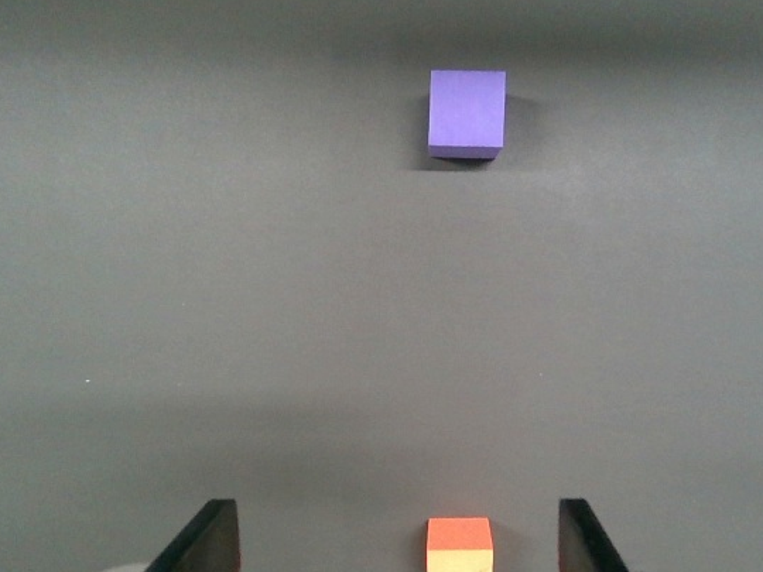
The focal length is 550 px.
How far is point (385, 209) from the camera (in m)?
0.51
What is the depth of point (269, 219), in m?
0.52
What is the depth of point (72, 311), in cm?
54.0
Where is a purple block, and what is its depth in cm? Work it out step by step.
Pixel: (465, 98)
Edge pixels: (430, 113), (504, 115)
Apparent span = √((504 − 430)² + (115 − 113)²) = 74 px
Actual span ≈ 6.0 cm
Depth = focal length × actual span / apparent span = 550 × 6.0 / 74 = 44.6 cm
